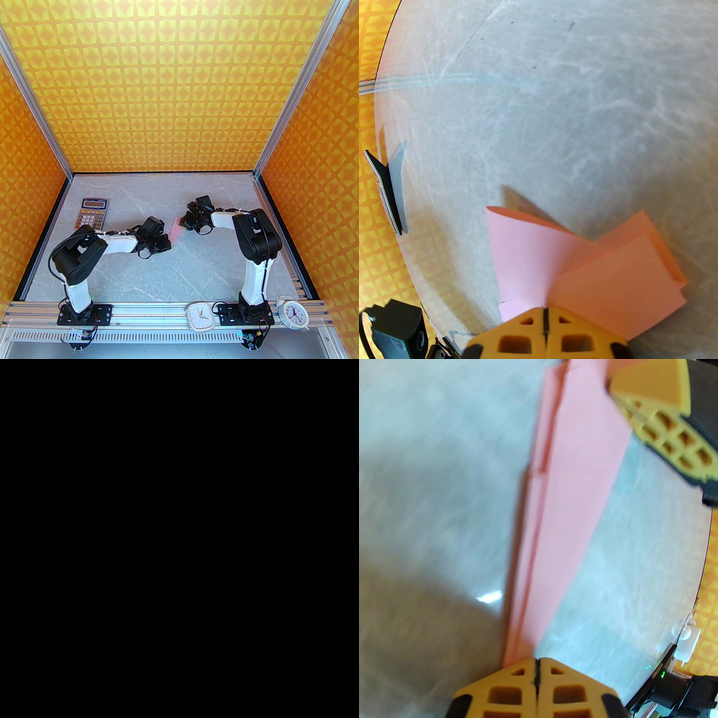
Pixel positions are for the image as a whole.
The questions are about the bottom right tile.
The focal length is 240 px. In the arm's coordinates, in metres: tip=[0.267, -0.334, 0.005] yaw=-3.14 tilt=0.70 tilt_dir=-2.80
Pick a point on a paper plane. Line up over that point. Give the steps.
Paper plane: at (572, 498)
Spot straight below the gripper: (517, 656)
Gap right in the picture ≈ 0.022 m
Gap up in the picture ≈ 0.063 m
Picture right, in the arm's axes = (cos(yaw), sin(yaw)) = (cos(-3.14), sin(-3.14)) = (-1.000, -0.002)
Picture up, in the arm's axes = (-sin(yaw), cos(yaw)) = (0.002, -1.000)
Move = gap right * picture right + gap up * picture up = 0.022 * (-1.000, -0.002) + 0.063 * (0.002, -1.000) = (-0.022, -0.063) m
Goal = tip + move = (0.267, -0.334) + (-0.022, -0.063) = (0.245, -0.397) m
Distance to move = sqrt((-0.022)^2 + (-0.063)^2) = 0.067 m
Lined up before the move (within 0.02 m)? 0.067 >= 0.02, so no
